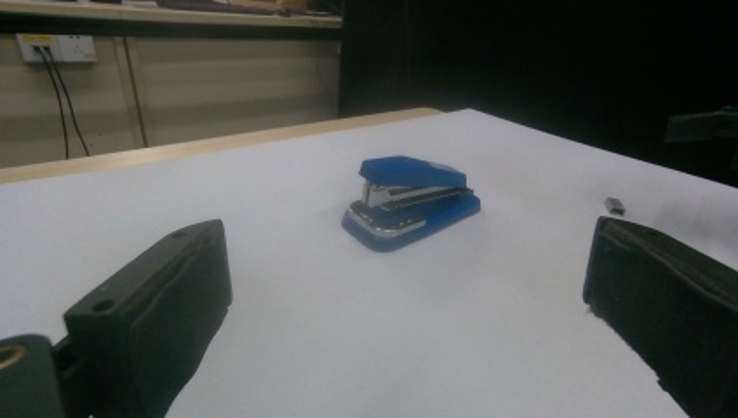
If a sonar at the camera pinged, whose echo would come back first, the wall socket or the blue stapler?
Answer: the blue stapler
If a scanner moves across this frame left to right, which of the wall socket or the blue stapler gets scanned earlier?
Answer: the wall socket
If the arm reached for the image centre instead of the wall socket, which way would it need to shift to reach the wall socket, right or left?
Answer: left
Would the wall socket lead if the wall socket and the blue stapler got reeled in toward the camera together?
Answer: no
